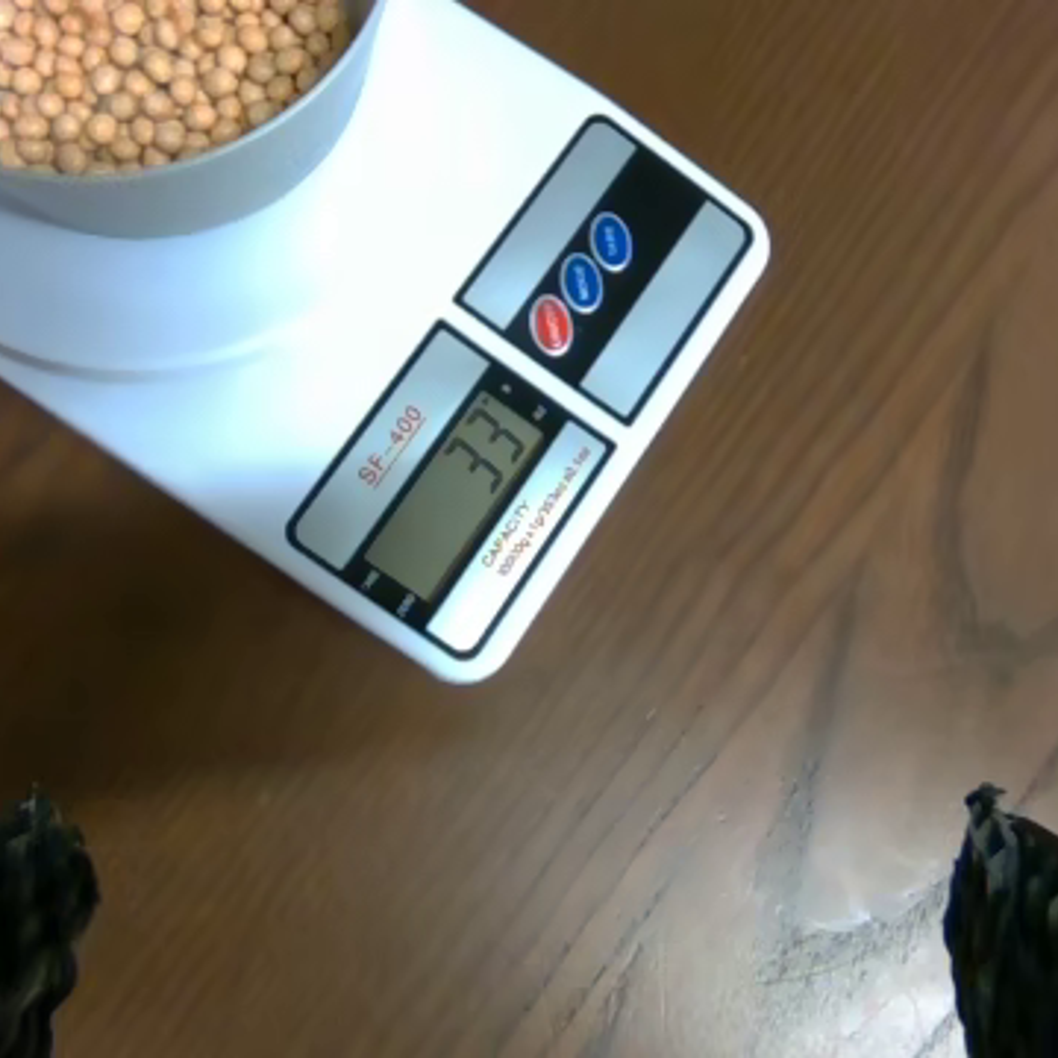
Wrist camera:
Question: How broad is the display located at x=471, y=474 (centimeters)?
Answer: 2.0

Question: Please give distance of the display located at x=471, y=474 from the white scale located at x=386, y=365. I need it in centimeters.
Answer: 3.4

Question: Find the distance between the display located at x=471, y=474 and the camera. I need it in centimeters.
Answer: 23.9

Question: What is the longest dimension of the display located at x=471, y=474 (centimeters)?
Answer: 5.2

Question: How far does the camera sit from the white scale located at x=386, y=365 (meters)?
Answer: 0.238

